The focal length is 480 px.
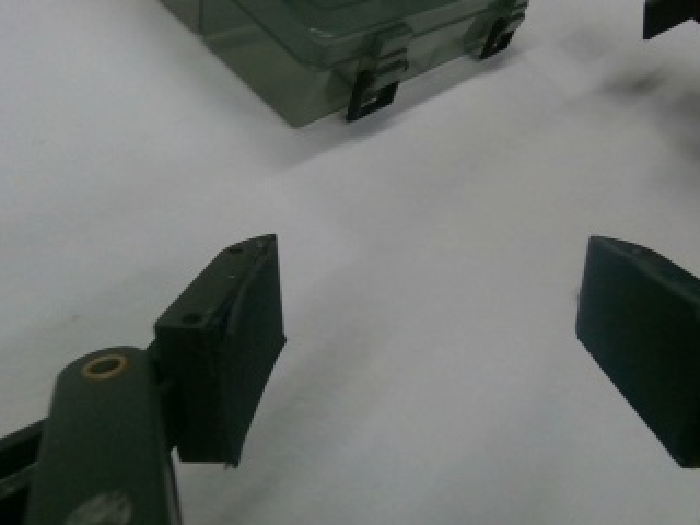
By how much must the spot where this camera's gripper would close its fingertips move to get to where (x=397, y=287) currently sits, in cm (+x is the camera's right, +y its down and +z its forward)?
(0.0, 0.7, 6.4)

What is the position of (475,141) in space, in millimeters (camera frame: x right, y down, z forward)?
(64, -62, 237)

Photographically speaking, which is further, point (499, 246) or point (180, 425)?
point (499, 246)

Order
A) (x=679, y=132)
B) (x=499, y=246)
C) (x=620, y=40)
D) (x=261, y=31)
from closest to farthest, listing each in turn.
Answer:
(x=261, y=31) < (x=499, y=246) < (x=679, y=132) < (x=620, y=40)

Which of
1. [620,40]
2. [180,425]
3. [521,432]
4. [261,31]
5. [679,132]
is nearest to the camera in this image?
[180,425]

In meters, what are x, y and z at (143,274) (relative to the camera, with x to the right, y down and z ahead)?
(-0.063, 0.004, 0.150)

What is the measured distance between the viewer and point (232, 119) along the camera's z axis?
0.20 metres

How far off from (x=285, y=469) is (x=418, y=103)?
0.18 meters

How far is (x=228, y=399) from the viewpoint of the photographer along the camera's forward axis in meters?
0.07

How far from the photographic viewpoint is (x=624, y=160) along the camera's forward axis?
0.893 feet

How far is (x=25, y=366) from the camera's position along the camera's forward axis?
5.01 inches

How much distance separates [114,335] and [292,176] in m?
0.09

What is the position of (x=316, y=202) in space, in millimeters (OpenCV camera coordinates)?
(-13, -23, 185)

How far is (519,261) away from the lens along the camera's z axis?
0.658 feet

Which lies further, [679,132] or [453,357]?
[679,132]

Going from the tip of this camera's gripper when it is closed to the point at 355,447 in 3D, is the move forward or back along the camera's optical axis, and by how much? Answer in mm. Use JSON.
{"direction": "forward", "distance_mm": 29}

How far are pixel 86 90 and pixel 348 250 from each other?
113mm

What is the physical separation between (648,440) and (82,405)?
190mm

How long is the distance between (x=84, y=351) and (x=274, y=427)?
5.5 cm

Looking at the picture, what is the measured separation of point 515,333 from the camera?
0.18 m

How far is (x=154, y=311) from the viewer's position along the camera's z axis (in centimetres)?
14.4

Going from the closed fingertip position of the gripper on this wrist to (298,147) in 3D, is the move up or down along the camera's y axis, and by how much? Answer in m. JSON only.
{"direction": "up", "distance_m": 0.049}

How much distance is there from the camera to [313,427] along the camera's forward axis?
139 millimetres

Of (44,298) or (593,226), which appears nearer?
(44,298)

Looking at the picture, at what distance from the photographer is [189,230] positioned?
0.16m

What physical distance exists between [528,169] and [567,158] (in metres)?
0.03

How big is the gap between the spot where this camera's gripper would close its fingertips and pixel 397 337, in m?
0.06
